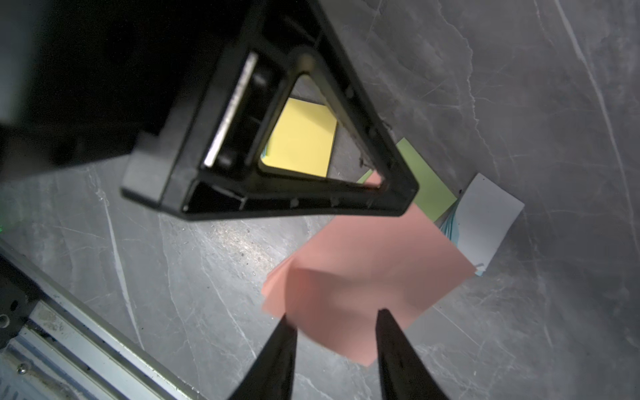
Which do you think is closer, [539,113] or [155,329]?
[539,113]

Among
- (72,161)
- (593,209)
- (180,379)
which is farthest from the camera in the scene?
(180,379)

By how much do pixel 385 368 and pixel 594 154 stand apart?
0.275m

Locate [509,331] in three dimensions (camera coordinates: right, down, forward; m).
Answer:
(0.170, 0.121, 0.212)

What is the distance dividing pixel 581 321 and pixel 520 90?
0.689ft

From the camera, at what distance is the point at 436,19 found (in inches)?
8.46

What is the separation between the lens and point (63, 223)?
9.26 inches

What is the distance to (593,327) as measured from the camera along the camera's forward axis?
0.684 feet

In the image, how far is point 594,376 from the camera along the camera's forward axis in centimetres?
20.9

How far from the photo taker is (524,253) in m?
0.211

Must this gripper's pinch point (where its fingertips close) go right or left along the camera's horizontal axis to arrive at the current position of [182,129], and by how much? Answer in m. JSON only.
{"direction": "left", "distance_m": 0.036}

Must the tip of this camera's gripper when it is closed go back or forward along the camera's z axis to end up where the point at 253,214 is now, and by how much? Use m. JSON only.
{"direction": "back", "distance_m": 0.029}

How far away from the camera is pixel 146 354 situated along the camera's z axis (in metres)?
0.231

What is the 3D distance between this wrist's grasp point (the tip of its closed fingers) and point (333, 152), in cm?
15.3

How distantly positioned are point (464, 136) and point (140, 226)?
1.095ft

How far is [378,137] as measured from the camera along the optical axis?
77 mm

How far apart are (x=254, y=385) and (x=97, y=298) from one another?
0.288 m

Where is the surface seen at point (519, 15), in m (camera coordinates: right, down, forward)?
(0.179, -0.158, 0.211)

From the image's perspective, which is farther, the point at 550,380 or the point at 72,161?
the point at 550,380

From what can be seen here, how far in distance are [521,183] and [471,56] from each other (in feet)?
0.399

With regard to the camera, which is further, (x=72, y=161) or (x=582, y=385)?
(x=582, y=385)

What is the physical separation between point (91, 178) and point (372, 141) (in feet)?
1.009

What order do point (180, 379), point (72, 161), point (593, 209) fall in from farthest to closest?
point (180, 379) → point (593, 209) → point (72, 161)

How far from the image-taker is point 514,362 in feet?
0.696

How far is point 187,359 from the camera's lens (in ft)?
0.750

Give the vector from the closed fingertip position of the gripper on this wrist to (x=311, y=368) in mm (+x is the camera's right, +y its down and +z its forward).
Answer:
(-20, 110, 127)

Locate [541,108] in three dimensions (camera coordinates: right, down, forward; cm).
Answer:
(19.8, -7.6, 21.0)
